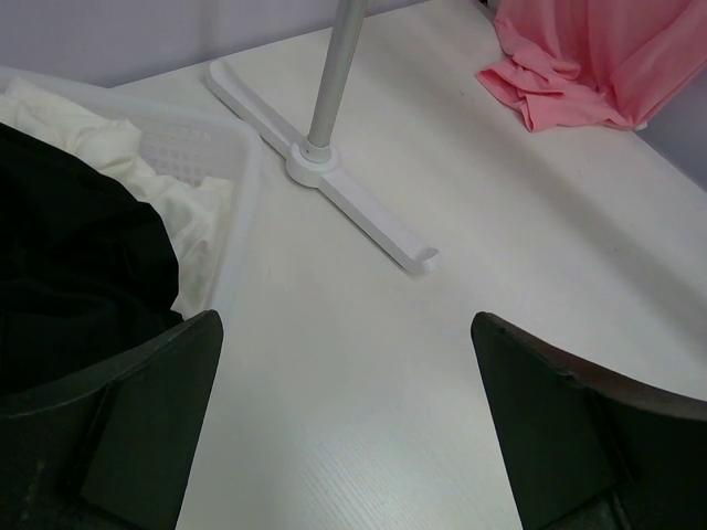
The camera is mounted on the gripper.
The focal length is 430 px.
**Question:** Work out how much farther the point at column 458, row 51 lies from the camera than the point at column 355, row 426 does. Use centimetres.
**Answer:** ~31.8 cm

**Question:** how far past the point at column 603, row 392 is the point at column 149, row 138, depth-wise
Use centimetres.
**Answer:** ~30.7 cm

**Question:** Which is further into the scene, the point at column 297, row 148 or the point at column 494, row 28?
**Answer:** The point at column 494, row 28

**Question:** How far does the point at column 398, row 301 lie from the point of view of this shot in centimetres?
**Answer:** ~44.8 cm

